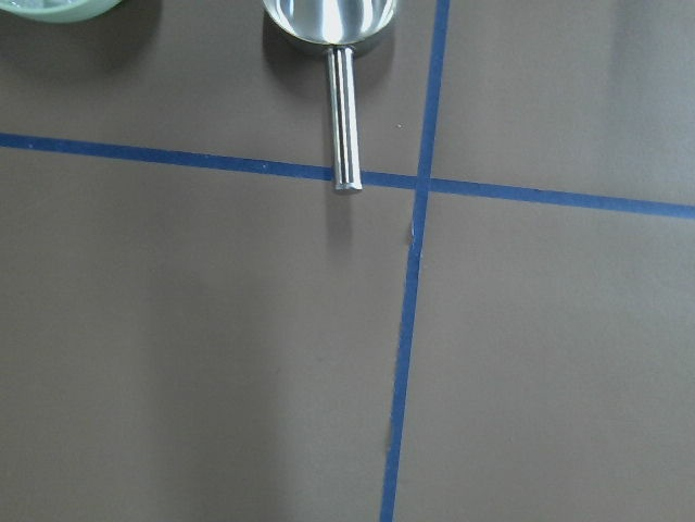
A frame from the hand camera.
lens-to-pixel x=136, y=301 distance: 36.8 cm.
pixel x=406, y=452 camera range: 37.8 cm.
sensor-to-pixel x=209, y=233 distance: 36.9 cm.
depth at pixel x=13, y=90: 36.1 cm.
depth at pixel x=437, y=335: 37.8 cm.
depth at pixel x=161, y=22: 36.5 cm.
